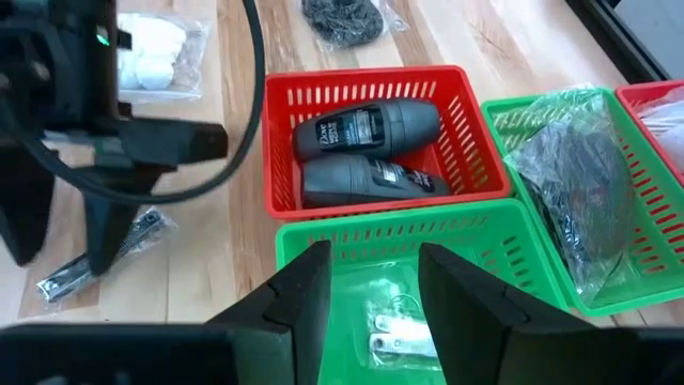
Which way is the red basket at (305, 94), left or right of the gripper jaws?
left
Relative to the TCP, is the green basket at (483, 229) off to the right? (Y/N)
Y
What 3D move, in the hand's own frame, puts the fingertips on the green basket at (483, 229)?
8.4 centimeters right, 4.8 centimeters down, 11.4 centimeters forward
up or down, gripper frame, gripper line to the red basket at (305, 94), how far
3.4 centimeters up
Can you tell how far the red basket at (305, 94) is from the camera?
approximately 26.2 centimeters
